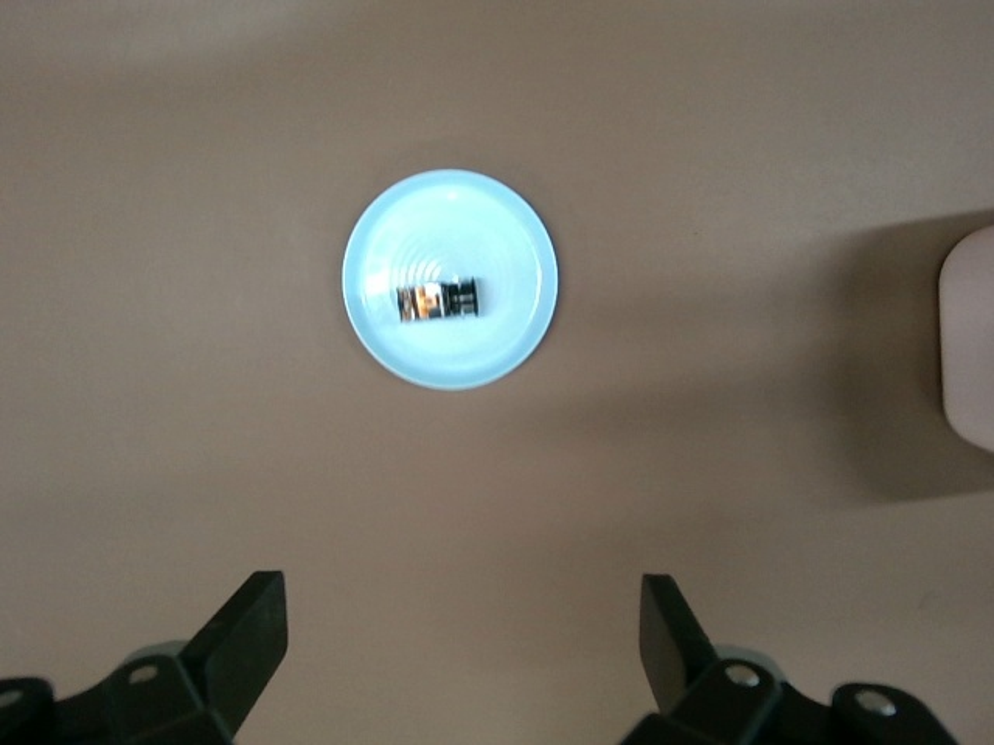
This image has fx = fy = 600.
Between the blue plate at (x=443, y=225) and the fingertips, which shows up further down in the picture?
The fingertips.
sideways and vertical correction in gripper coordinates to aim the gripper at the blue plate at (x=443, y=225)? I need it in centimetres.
4.1 cm to the left; 16.3 cm up.
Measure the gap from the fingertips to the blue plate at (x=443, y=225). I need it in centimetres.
41.0 cm.
